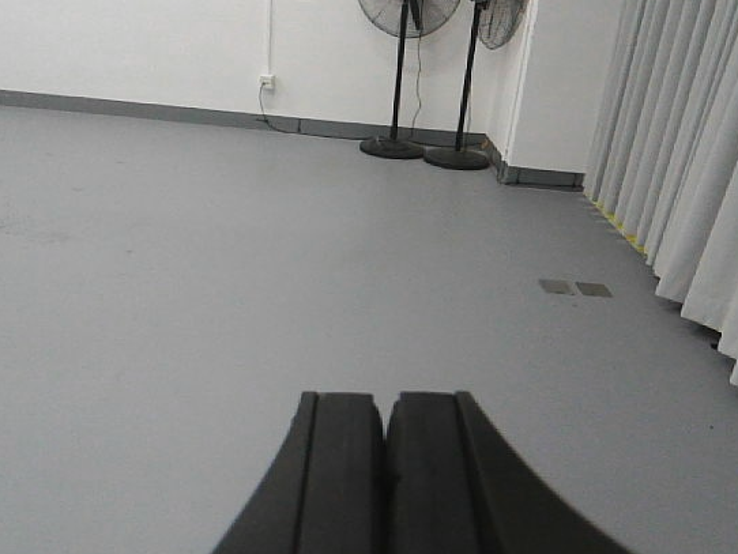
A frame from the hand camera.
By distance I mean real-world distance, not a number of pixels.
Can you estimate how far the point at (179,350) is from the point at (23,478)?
1.7 ft
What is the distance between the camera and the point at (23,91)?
14.0 ft
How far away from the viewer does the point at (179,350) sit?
6.0 ft
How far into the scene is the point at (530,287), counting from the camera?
7.9 ft
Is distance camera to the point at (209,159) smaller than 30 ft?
Yes
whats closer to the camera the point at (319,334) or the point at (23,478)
The point at (23,478)
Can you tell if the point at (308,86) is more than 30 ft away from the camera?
No
